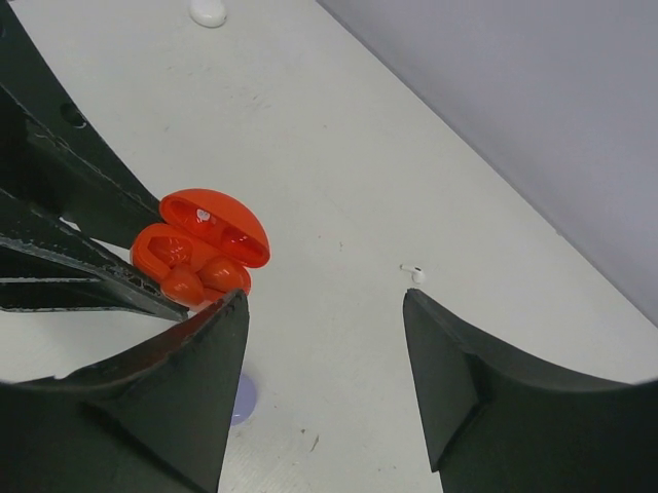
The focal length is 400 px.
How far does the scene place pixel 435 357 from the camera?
107 millimetres

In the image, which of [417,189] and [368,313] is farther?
[417,189]

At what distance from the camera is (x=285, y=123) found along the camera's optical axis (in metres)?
0.527

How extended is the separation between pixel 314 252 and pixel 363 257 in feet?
0.202

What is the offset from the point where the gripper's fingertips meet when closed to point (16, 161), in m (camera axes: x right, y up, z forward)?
(-0.119, 0.051, 0.002)

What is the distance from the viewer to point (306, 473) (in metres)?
0.371

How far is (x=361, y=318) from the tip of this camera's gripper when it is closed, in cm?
30.8

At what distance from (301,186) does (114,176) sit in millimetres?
349

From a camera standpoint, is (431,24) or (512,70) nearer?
(512,70)

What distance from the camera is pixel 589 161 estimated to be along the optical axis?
0.539 m

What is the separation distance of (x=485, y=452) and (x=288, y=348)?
35.2cm

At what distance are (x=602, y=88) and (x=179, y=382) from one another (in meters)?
0.581

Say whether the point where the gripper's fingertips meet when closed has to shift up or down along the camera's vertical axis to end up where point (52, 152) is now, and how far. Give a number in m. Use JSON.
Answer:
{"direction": "up", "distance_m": 0.053}

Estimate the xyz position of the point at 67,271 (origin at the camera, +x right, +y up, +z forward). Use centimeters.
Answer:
(-10.2, -0.9, 15.3)

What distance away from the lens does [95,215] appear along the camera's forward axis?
0.168 metres

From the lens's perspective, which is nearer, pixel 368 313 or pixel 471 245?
pixel 368 313

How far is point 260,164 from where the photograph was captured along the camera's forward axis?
0.490 meters

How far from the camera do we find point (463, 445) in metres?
0.085

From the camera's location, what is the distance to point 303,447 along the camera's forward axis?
0.379 meters

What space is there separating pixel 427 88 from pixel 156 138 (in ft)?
1.359

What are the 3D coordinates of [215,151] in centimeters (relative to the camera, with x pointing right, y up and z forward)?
(-13.8, 11.7, 47.8)

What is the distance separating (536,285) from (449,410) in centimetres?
52.1

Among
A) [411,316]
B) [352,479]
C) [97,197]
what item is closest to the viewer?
[411,316]

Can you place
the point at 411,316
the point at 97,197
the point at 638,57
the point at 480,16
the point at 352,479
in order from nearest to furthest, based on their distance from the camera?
the point at 411,316
the point at 97,197
the point at 352,479
the point at 638,57
the point at 480,16

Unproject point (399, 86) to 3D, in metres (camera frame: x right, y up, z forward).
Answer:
(0.108, 0.256, 0.626)

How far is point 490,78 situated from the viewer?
0.561 meters

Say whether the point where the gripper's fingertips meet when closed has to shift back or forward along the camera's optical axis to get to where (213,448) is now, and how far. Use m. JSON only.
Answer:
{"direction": "back", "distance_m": 0.046}
